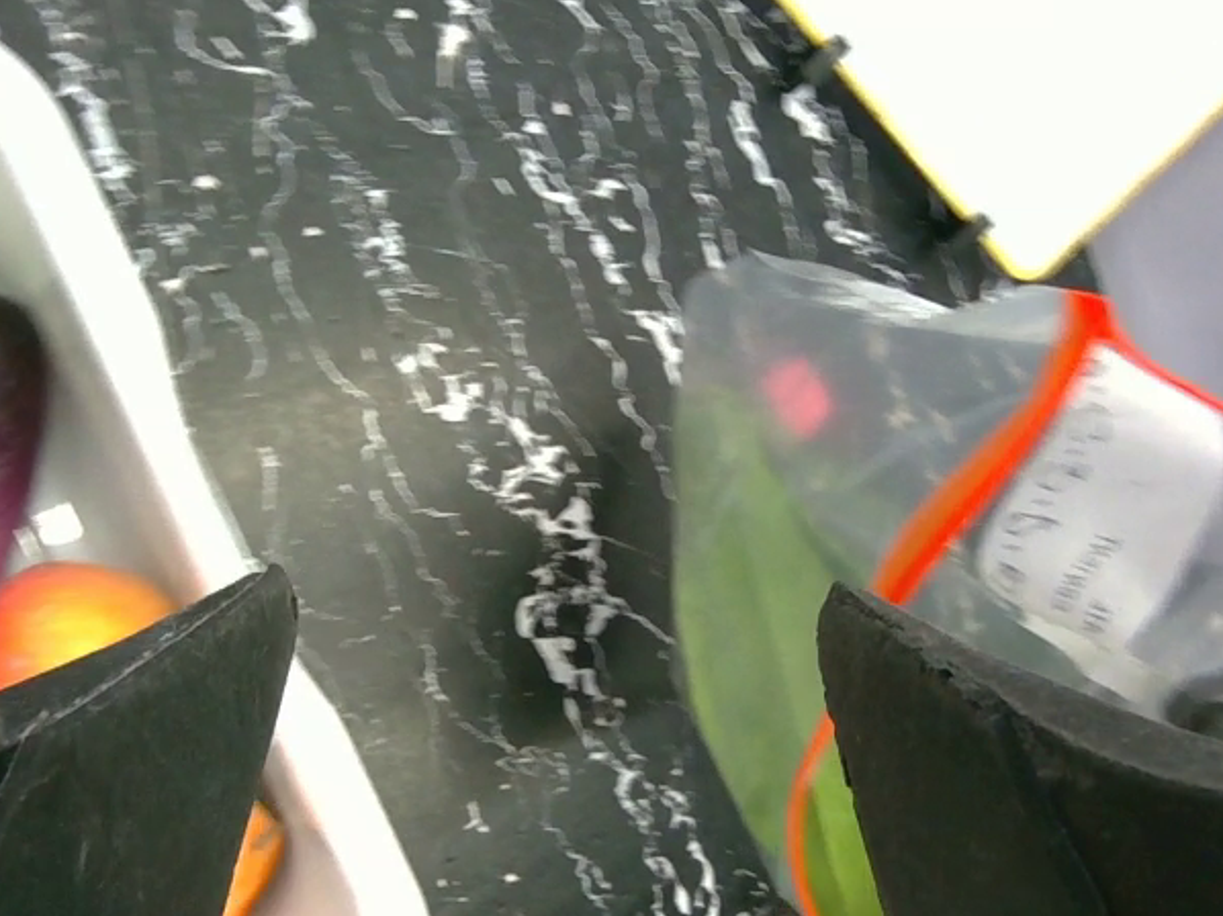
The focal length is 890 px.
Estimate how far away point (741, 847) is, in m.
0.478
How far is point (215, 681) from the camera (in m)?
0.117
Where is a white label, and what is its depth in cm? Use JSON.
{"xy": [1099, 520], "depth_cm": 19.6}
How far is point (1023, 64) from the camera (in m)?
0.533
